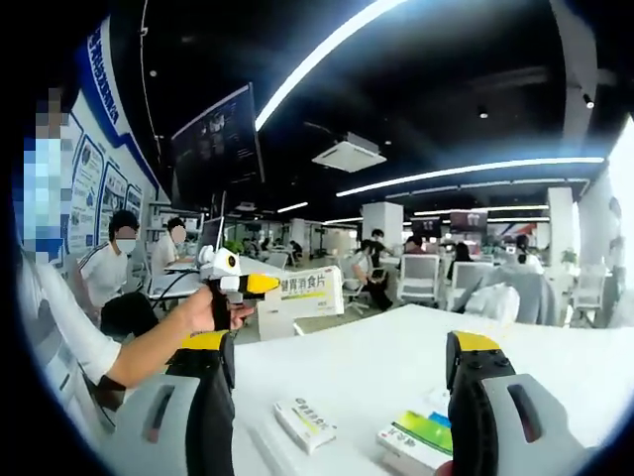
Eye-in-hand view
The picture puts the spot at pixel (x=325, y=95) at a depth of 2.12m.
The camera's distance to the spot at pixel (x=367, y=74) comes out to 1.74m.
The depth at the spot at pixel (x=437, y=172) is 3.80m.
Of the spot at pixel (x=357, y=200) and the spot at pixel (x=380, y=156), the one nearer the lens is the spot at pixel (x=380, y=156).
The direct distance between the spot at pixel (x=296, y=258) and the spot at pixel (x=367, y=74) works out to 4.66m.
